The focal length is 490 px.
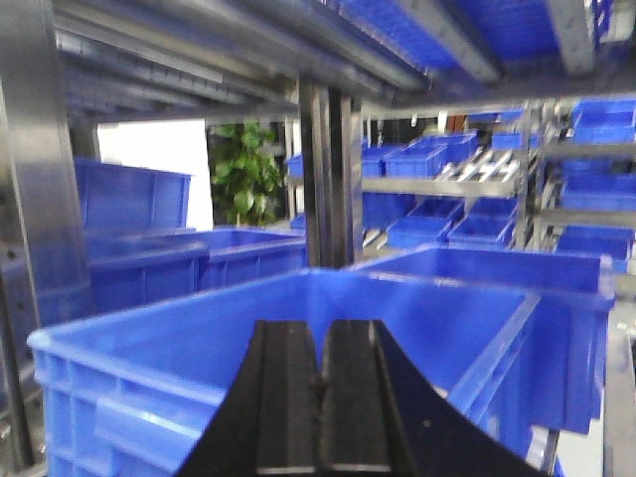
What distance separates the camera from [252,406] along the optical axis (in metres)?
0.087

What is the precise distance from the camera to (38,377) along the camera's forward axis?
37.0 cm

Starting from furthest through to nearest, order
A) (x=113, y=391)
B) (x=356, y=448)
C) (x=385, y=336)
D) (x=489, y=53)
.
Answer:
(x=489, y=53), (x=113, y=391), (x=385, y=336), (x=356, y=448)

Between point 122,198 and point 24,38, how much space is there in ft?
2.595

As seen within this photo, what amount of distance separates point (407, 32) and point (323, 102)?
20.8 cm

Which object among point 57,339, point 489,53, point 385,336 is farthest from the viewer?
point 489,53

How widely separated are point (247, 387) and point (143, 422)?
21.0cm

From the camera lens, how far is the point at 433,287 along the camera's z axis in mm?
624

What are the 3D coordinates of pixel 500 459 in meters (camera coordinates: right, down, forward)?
(0.026, 0.033, 0.069)

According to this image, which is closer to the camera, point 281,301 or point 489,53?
point 281,301

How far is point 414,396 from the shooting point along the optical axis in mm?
88

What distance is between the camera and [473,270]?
1.037 m

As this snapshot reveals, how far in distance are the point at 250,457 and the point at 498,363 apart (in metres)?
0.325

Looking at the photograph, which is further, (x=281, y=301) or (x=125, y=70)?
(x=125, y=70)

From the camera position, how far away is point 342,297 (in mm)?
705

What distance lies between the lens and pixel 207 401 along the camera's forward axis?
0.917 ft

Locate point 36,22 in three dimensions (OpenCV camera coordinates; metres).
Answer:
(-0.213, -0.153, 0.376)

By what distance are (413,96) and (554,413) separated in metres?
0.600

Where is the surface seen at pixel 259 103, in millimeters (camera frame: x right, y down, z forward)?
(-119, -250, 1032)

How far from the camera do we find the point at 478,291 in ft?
1.957

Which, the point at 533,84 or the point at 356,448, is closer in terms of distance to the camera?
the point at 356,448

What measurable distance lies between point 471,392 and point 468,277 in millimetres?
757

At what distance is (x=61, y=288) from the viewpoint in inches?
16.75
